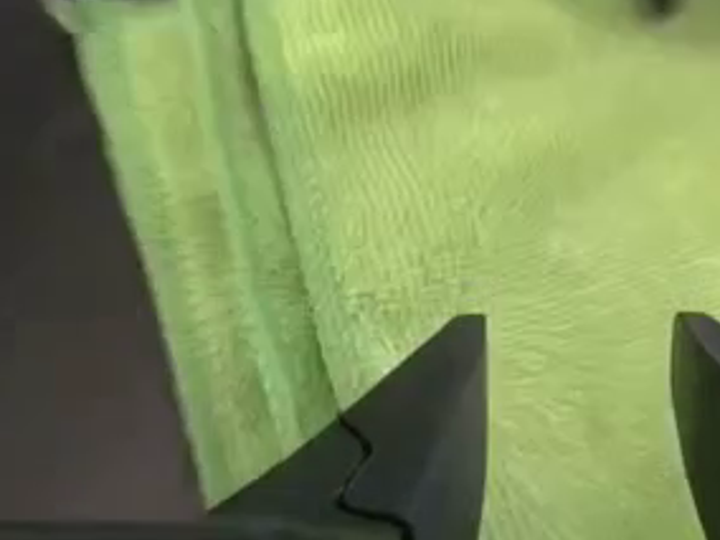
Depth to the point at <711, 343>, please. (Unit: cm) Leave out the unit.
8.9
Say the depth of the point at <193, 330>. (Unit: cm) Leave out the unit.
15.4
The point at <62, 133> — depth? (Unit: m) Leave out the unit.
0.169
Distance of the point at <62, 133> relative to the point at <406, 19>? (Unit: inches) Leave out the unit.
3.0
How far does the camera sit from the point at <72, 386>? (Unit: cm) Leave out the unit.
14.6
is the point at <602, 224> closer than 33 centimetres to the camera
yes
